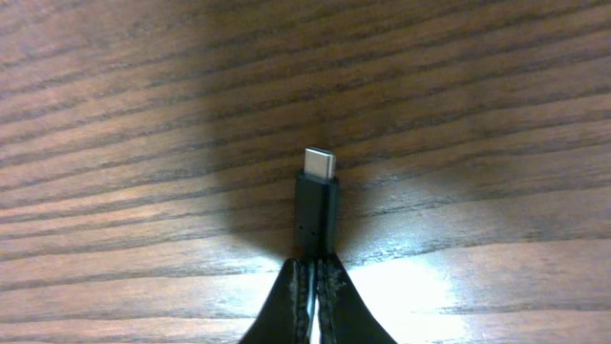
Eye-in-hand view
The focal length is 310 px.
The camera is separated from point <462, 327> by 3.9 in.
The camera sees point <318, 266> at a depth of 3.5 in.
From where the picture was taken, point <307, 47> is about 3.0 in away.
The z-distance from the camera to point <73, 261> is 4.2 in.
In camera coordinates, point <467, 62> has a depth of 2.9 in.
